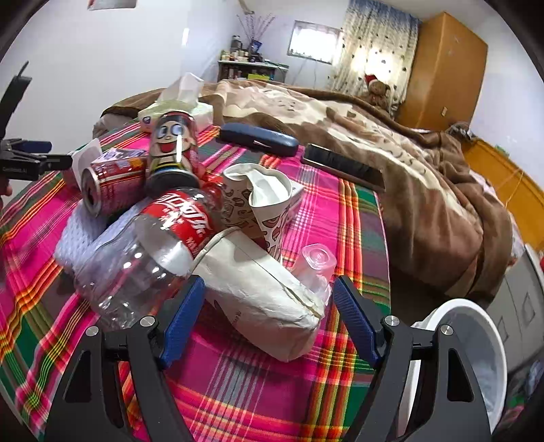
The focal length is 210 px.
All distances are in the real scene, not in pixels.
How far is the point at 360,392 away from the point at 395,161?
63.1 cm

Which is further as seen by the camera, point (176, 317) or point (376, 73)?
point (376, 73)

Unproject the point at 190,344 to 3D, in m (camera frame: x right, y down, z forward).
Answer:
(-0.052, 0.081, 0.121)

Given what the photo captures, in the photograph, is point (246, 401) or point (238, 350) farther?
point (238, 350)

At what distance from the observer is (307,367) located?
0.398 feet

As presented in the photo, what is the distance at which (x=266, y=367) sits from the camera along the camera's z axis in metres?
0.118

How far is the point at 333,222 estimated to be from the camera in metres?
0.240

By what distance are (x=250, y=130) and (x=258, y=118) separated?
251 millimetres

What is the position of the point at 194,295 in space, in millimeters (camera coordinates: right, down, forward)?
(-36, 35, 97)

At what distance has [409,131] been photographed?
1098mm

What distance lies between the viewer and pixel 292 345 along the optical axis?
110 mm

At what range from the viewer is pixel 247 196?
0.138 metres

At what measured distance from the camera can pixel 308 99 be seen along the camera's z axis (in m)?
1.079

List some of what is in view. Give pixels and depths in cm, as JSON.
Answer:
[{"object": "brush", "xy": [343, 166], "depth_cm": 34.0}, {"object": "bench", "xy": [238, 391], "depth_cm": 10.3}, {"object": "squashed paper cup", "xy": [265, 295], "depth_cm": 11.5}]

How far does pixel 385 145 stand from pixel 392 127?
0.669 meters

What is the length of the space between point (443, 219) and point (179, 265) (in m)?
0.682

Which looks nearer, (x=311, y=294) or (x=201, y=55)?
(x=311, y=294)

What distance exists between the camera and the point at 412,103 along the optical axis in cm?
144.9
